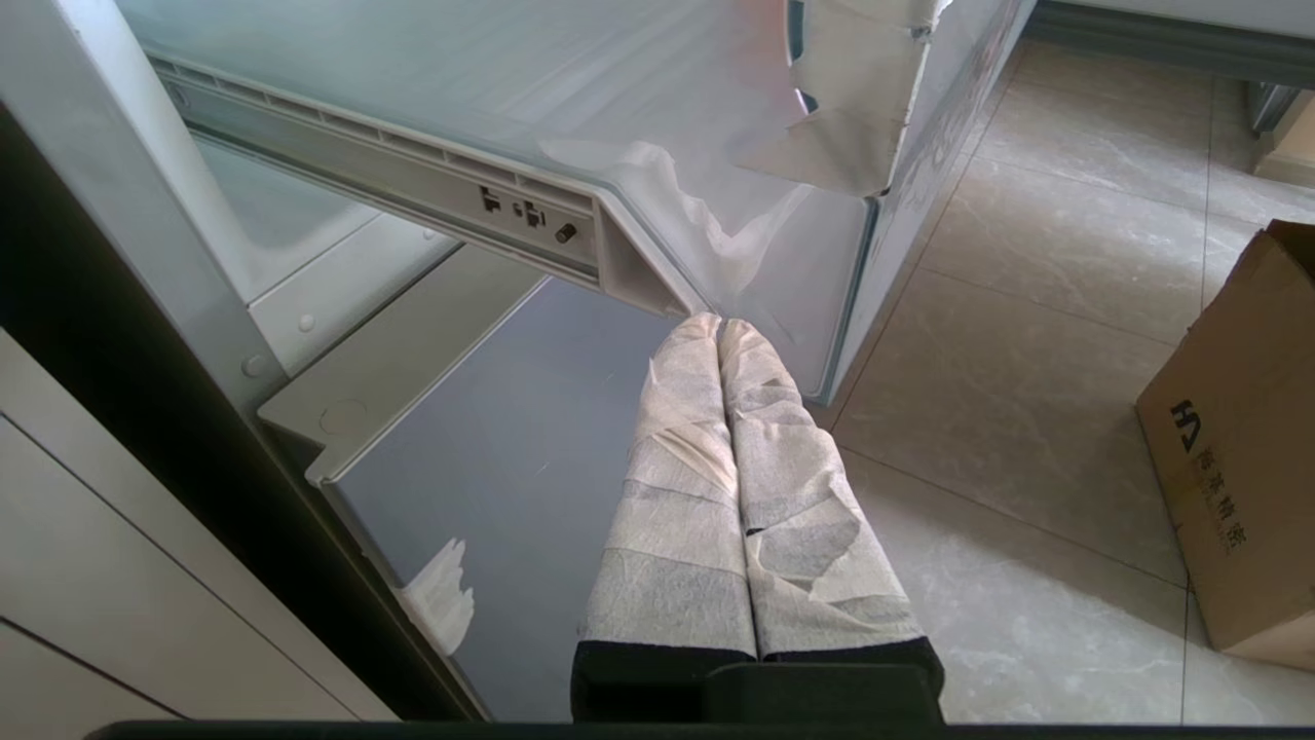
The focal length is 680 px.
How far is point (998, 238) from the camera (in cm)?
161.6
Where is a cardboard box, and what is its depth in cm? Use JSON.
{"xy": [1232, 453], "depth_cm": 102.1}
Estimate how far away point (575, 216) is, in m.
0.169
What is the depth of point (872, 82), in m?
0.131
